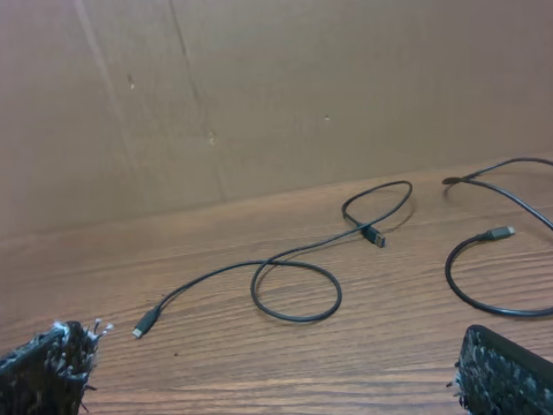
- proximity winner the surface at (47, 17) vs the surface at (455, 303): The surface at (455, 303).
- camera depth of the brown cardboard wall near (259, 93): 57.8 centimeters.
- nearer of the surface at (136, 299) and the surface at (386, 326): The surface at (386, 326).
- lens-to-surface at (271, 395) distance: 29.4 centimeters.
- farther from camera (the surface at (60, 164) vs the surface at (407, 27)): The surface at (60, 164).
